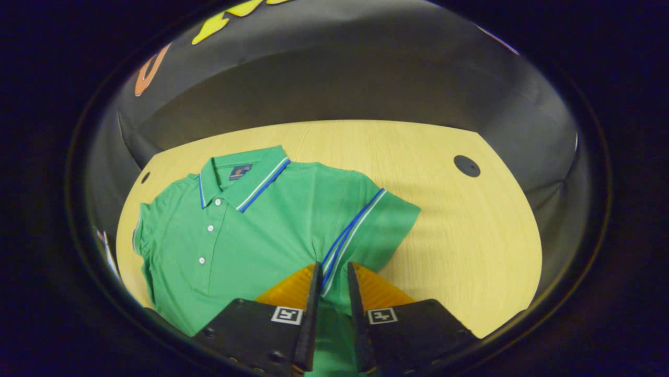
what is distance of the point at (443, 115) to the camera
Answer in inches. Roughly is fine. Around 11 inches.
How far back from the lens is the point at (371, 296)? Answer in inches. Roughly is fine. Depth: 3 inches.
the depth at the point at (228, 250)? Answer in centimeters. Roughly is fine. 15 centimeters from the camera.
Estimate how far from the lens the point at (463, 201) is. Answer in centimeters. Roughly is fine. About 18 centimeters from the camera.
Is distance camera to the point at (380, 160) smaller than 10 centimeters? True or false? False.
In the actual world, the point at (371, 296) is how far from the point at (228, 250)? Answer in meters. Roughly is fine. About 0.16 meters apart.
